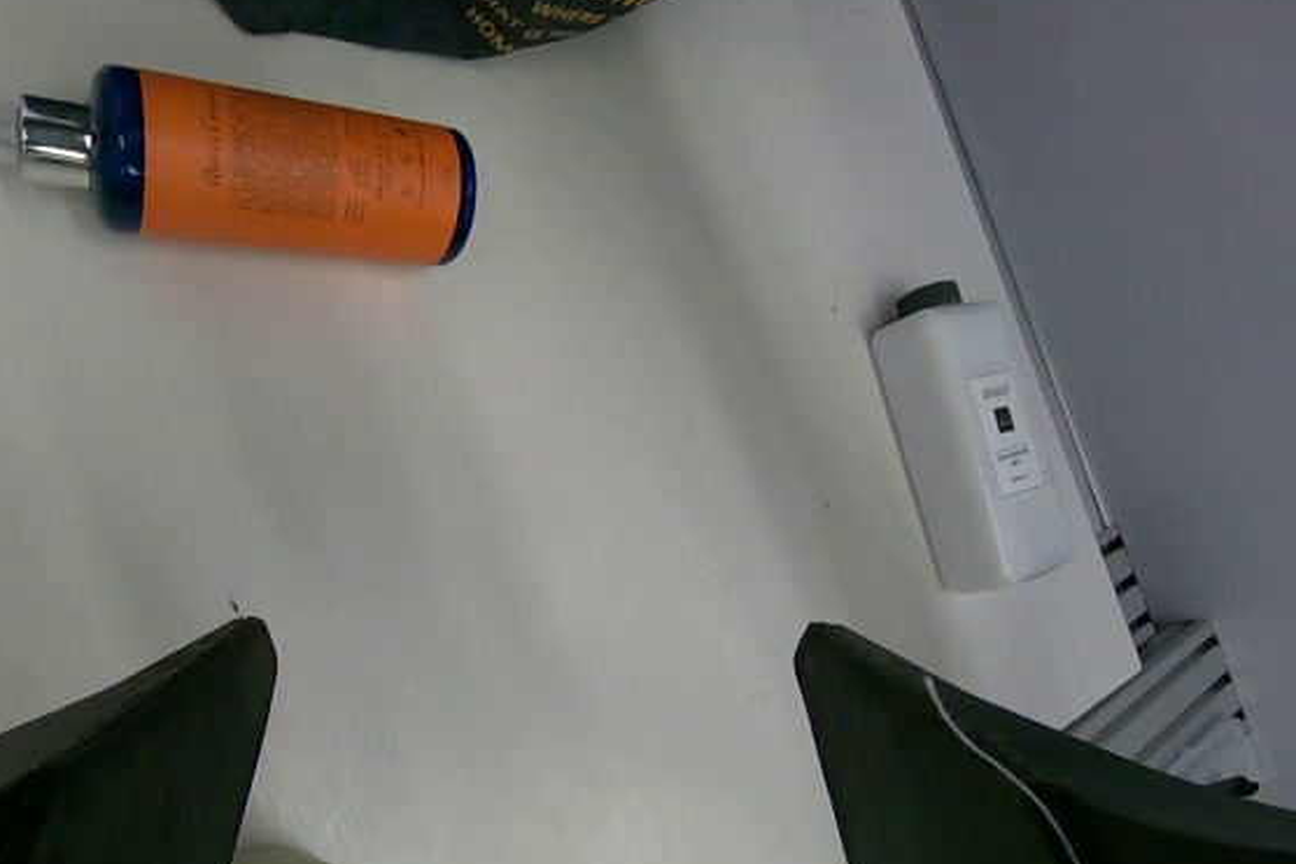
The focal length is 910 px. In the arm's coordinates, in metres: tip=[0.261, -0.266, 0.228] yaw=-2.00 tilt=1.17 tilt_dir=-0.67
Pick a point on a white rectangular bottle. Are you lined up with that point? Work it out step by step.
White rectangular bottle: pixel (982, 441)
Spot straight below the gripper: (255, 710)
Offset right in the picture ≈ 0.370 m
Offset up in the picture ≈ 0.157 m
Picture right, in the arm's axes = (cos(yaw), sin(yaw)) = (cos(-2.00), sin(-2.00)) = (-0.416, -0.909)
Picture up, in the arm's axes = (-sin(yaw), cos(yaw)) = (0.909, -0.416)
Move = offset right × picture right + offset up × picture up = 0.370 × (-0.416, -0.909) + 0.157 × (0.909, -0.416) = (-0.011, -0.402) m
Goal = tip + move = (0.261, -0.266) + (-0.011, -0.402) = (0.250, -0.668) m
Distance to move = √((-0.011)² + (-0.402)²) = 0.402 m
Lined up (within 0.02 m)? 0.402 ≥ 0.02, so no
